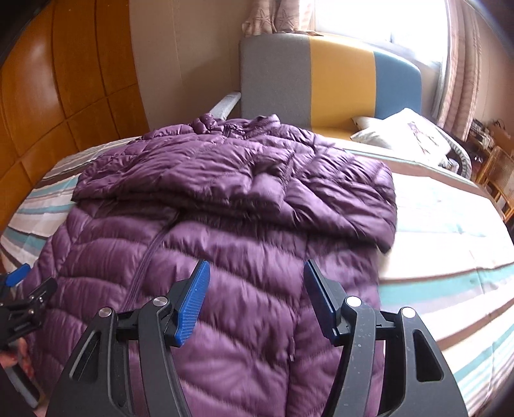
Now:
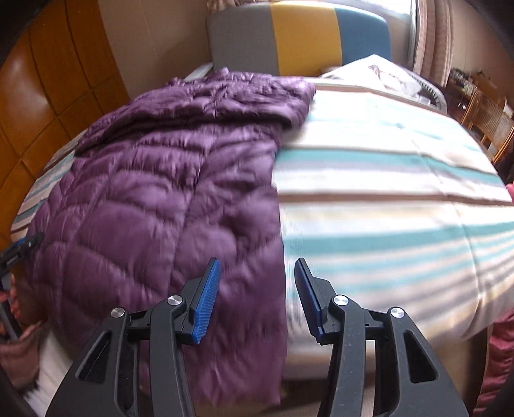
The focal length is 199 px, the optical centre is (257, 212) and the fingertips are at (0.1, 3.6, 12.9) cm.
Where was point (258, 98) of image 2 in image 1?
[351, 199]
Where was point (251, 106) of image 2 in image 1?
[342, 213]
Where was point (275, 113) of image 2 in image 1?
[377, 236]
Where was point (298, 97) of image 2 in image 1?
[389, 201]
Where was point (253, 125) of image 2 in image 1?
[349, 250]
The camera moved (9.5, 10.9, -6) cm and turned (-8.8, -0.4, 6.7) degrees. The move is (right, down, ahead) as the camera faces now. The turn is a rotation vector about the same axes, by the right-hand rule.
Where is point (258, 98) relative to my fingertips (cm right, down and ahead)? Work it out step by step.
In image 1: (351, 199)
Lens distortion: noticeable, but triangulation still works here
Without the rotation = (351, 199) rotated by (8.8, 0.4, -6.7) degrees = (351, 156)
Disparity in x = 351 - 258 = 93 px
Pixels from centre = 351 - 257 = 94 px
Depth = (focal length · move right - pixels from centre · move ahead) / disparity = (199 · 9.5 - 94 · (-6)) / 93 = (1890.5 - (-564)) / 93 = 2454.5 / 93 = 26.4 cm
Right of the camera ≈ 0.1 cm
Down from the camera ≈ -17.4 cm
From the fingertips = (right, down, depth) - fingertips = (0.1, -17.4, 26.4) - (0.1, 3.6, 12.9) = (0.0, -21.0, 13.5) cm
Is that point where the fingertips would close? no
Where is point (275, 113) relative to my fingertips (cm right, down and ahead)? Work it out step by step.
In image 1: (377, 236)
Lens distortion: too large to triangulate
Depth by eye ≈ 23.0 cm
Right of the camera ≈ 2.2 cm
Down from the camera ≈ -12.7 cm
From the fingertips = (right, down, depth) - fingertips = (2.2, -12.7, 23.0) - (0.1, 3.6, 12.9) = (2.1, -16.3, 10.1) cm
Is that point where the fingertips would close? no
